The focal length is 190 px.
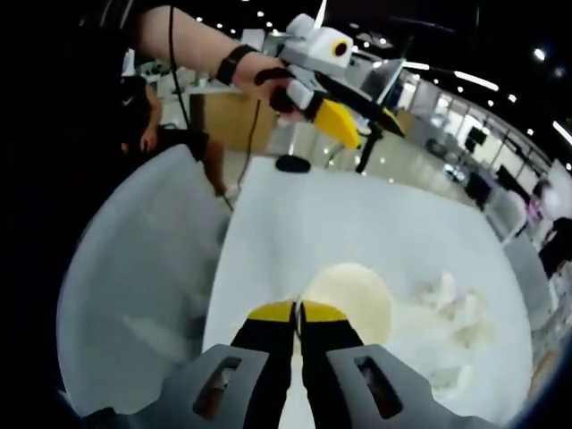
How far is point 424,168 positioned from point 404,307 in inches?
162.62

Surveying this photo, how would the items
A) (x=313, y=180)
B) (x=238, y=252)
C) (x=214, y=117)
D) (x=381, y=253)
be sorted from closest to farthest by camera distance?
(x=238, y=252) < (x=381, y=253) < (x=313, y=180) < (x=214, y=117)

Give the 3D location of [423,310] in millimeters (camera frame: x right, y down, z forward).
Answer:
(252, 183, 281)

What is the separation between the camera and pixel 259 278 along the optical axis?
0.944ft

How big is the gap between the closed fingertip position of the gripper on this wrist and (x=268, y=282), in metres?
0.173

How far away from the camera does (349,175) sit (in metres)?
0.567

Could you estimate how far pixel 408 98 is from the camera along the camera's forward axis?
164.85 inches

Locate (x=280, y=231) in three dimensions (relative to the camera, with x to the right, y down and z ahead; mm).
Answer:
(-30, 25, 363)

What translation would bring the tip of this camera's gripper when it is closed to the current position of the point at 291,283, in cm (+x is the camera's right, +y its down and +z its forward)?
(-1.8, 5.0, 16.4)

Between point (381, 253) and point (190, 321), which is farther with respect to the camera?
point (381, 253)

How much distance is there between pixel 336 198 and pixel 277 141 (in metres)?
1.957

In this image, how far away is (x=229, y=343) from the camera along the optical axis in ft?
0.674

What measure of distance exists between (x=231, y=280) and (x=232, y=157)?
1993 millimetres

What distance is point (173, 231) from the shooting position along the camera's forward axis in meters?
0.233

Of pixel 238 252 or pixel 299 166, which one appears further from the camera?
pixel 299 166

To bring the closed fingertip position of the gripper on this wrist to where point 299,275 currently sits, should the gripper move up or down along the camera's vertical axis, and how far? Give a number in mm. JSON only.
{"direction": "down", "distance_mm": 40}

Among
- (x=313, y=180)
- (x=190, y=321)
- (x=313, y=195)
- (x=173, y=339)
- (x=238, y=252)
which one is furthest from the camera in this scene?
(x=313, y=180)

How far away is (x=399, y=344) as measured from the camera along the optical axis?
232mm

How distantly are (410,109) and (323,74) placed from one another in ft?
20.390

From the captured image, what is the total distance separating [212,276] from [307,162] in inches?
15.63

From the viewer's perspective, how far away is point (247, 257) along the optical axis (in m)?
0.309

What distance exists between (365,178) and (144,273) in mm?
613

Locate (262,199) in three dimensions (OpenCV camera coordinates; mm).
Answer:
(-74, -40, 416)

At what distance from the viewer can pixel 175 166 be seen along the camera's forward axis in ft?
0.759

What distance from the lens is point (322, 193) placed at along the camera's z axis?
47.3cm

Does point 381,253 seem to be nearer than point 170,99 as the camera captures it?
Yes

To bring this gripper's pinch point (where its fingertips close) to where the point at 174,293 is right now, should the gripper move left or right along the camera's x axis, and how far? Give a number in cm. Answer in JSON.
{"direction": "left", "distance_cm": 18.7}
